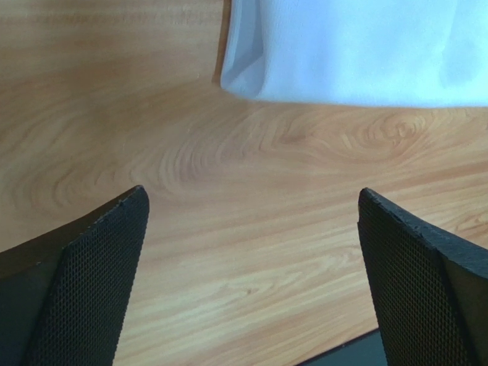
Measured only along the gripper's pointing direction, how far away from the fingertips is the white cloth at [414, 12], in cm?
Around 7.8 centimetres to go.
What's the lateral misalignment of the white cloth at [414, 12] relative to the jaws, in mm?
71 millimetres to the right or so.
